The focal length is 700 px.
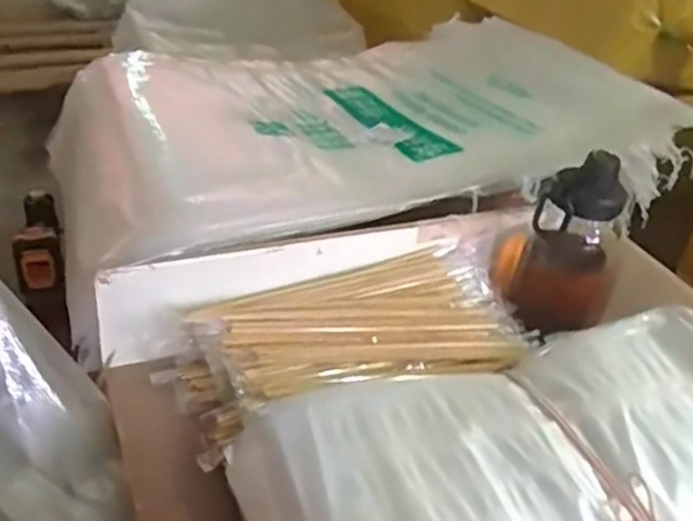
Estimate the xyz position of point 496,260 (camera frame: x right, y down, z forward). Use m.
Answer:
(0.161, 0.000, 0.759)

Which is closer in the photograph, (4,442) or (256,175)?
(4,442)

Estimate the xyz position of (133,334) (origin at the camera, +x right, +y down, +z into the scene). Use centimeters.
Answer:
(-19.2, 6.6, 63.0)

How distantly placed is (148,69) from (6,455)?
49.8 cm

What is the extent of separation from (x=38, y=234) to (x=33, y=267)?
73 millimetres

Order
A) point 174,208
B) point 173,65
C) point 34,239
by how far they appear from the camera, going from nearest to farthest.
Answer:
point 174,208 < point 173,65 < point 34,239

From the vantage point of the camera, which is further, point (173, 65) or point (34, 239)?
point (34, 239)

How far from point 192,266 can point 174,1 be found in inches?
39.03

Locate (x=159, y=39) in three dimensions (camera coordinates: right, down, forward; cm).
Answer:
(-37.2, -43.9, 138.7)

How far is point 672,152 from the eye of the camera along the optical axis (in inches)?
34.04

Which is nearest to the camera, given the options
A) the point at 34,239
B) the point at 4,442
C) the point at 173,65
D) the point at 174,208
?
the point at 4,442

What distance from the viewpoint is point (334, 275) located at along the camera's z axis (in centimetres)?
67.9

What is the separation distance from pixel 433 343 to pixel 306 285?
133mm

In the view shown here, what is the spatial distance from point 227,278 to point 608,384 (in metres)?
0.335

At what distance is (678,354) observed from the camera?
0.583 m

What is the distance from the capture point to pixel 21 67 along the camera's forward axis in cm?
168.6

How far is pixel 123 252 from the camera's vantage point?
592 mm

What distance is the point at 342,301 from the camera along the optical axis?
0.649 m

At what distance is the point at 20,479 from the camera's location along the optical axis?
0.572m

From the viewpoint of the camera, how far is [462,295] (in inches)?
26.84

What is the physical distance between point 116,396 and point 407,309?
273 millimetres

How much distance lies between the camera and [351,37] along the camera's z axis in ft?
5.856

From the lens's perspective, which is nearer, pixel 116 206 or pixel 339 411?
pixel 339 411
